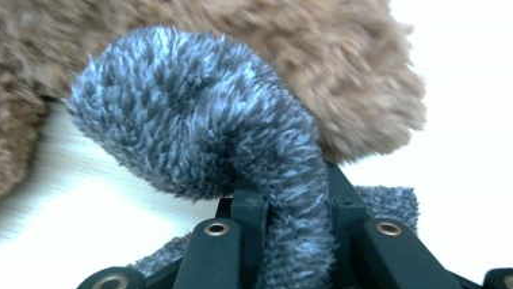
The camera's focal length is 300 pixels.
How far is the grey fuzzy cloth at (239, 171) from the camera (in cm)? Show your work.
Physical size ≈ 8.3 cm
Opposite edges: (122, 36), (328, 273)
Size in pixels = √((328 - 122)² + (273 - 36)²) = 314 px
Distance = focal length · physical size / size in pixels = 300 · 8.3 / 314 = 7.9 cm
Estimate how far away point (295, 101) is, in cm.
7.8
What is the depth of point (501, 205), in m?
0.158
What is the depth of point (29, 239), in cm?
13.9
